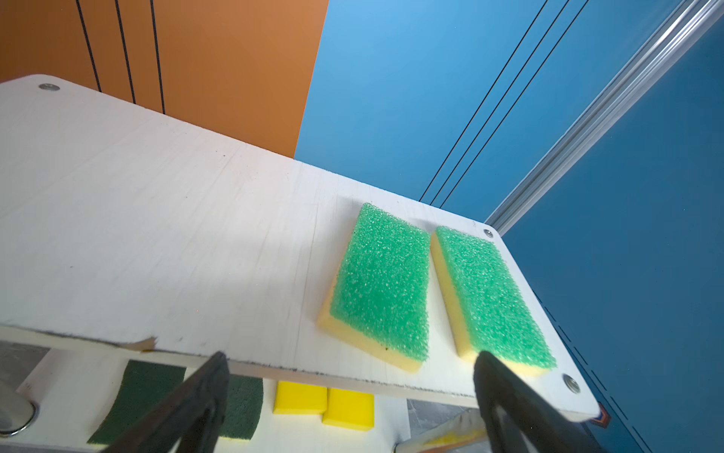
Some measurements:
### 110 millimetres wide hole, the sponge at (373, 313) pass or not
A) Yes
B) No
A)

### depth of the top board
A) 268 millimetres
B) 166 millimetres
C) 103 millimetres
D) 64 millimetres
B)

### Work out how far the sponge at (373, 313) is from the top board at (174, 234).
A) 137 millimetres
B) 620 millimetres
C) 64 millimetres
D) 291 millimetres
A)

